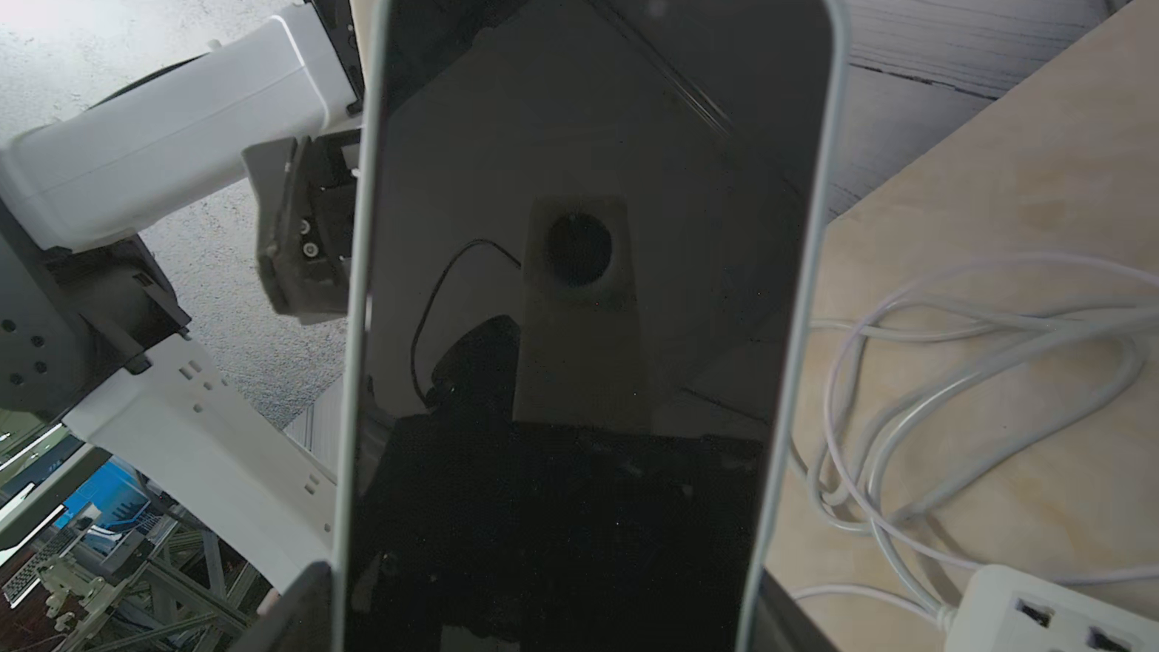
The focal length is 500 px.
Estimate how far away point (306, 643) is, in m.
0.079
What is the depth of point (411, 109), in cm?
7.0
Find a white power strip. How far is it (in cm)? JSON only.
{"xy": [1035, 645], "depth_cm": 17.8}
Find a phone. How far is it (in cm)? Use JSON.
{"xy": [605, 81], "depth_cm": 6.9}
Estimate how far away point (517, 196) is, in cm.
7.2
